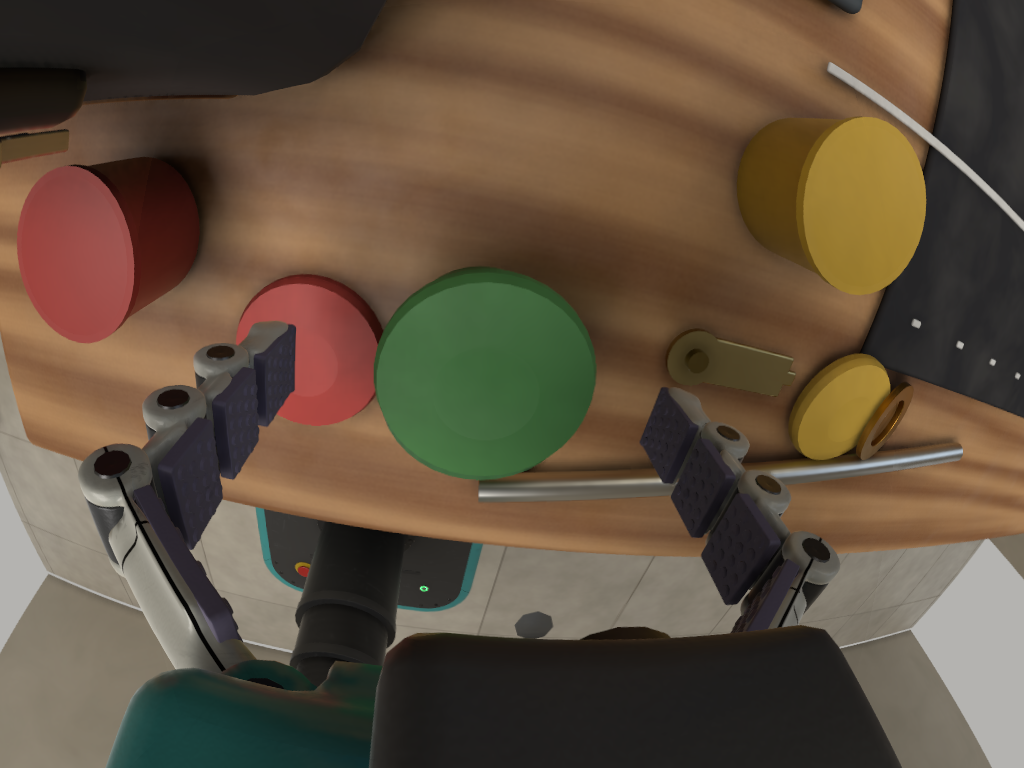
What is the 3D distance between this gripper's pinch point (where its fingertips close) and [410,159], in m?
0.09

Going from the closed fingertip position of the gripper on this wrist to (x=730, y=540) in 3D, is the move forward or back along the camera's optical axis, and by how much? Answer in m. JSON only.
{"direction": "back", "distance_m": 0.044}

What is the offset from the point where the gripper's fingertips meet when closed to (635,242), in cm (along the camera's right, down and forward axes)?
(5.8, -5.6, 3.0)

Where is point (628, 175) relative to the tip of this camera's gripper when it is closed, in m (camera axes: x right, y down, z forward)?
(0.053, -0.079, 0.018)

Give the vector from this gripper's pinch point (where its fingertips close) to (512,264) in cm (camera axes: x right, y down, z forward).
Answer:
(1.0, -4.6, 3.1)

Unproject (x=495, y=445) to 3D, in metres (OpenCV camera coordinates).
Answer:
(-0.005, 0.018, 0.144)

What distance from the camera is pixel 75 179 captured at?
0.10m

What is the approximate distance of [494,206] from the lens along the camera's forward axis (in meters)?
0.17

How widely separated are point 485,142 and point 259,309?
10.6cm

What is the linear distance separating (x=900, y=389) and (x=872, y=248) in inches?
4.73

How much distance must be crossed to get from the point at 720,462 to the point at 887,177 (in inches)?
4.60

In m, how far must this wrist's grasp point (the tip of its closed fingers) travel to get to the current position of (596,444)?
0.09

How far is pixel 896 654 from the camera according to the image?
1.89 meters

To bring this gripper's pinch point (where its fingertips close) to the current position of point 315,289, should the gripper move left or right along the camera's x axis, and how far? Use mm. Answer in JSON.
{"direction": "left", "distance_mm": 63}

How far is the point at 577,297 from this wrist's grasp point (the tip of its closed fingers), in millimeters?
64

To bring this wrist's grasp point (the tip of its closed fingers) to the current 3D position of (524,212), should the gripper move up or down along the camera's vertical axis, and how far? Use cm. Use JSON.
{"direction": "up", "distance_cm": 6.4}

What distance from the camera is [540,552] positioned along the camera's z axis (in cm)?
129.7

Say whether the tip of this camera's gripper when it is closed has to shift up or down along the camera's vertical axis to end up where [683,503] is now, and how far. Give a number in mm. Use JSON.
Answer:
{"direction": "down", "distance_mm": 33}

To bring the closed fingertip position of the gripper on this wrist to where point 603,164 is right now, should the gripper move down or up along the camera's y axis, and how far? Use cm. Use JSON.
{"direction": "up", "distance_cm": 8.2}

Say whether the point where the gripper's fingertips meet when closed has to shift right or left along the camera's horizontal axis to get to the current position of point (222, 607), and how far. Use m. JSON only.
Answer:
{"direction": "left", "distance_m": 0.029}
